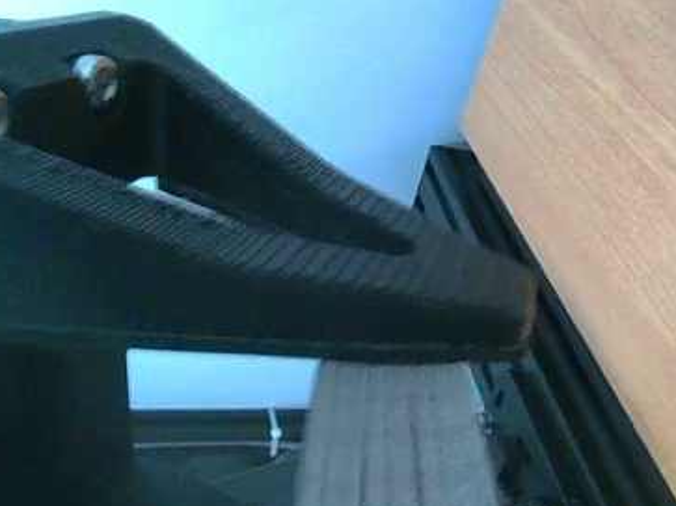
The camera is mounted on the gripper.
[request] How far back from the lens is the spot at <103, 250>? No need to be exact. Answer in a sentence.
[reply] The camera is separated from the spot at <103, 250> by 7 centimeters.
[request] Quick one: the spot at <213, 185> nearer the lens than the spot at <339, 101>?
[reply] Yes.
[request] Which one is more in the foreground, the spot at <352, 73> or the spot at <593, 285>? Answer in a sentence.
[reply] Of the spot at <352, 73> and the spot at <593, 285>, the camera is closer to the spot at <593, 285>.
